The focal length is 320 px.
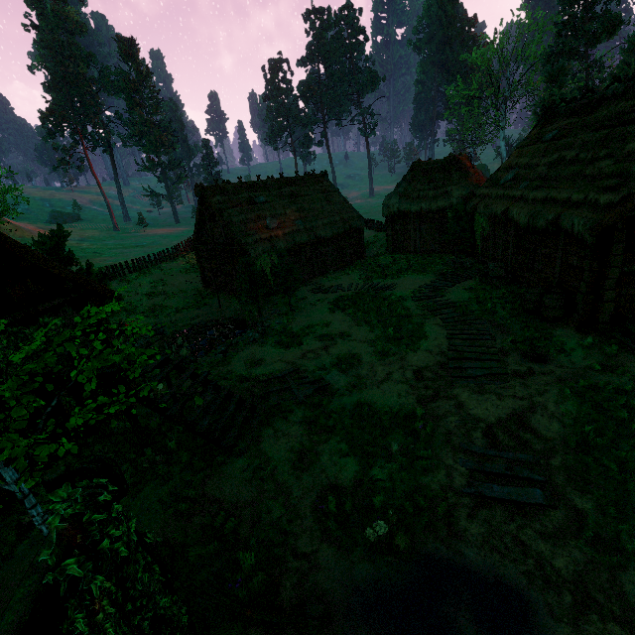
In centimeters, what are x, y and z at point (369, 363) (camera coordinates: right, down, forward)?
(175, 155, 1066)

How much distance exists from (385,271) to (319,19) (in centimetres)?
6844

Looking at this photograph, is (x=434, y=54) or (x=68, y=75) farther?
(x=434, y=54)

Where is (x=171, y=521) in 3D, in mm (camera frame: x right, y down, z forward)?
(-2800, 3901, 6074)

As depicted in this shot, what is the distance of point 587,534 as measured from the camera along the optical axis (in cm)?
482

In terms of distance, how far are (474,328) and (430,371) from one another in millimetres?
3377

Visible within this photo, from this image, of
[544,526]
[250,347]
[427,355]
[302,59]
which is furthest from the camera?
[302,59]

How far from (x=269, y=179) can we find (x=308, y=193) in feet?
11.0

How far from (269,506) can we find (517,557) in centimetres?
416

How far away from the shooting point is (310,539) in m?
5.50

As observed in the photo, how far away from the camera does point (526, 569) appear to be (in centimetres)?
459

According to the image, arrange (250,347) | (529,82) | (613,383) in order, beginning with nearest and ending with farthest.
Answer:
1. (613,383)
2. (250,347)
3. (529,82)

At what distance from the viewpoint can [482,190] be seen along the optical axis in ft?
62.6

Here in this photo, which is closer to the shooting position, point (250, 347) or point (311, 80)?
point (250, 347)

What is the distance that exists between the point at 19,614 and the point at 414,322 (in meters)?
12.5

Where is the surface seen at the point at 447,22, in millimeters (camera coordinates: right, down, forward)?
(25851, -58483, 62906)

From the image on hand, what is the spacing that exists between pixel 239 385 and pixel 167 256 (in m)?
29.6

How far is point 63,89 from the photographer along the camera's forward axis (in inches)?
2115

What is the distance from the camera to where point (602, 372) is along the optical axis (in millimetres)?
8266

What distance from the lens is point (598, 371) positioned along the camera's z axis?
27.3ft

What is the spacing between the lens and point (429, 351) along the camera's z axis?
35.4ft

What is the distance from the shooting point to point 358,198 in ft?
254

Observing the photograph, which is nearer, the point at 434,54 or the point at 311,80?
the point at 311,80
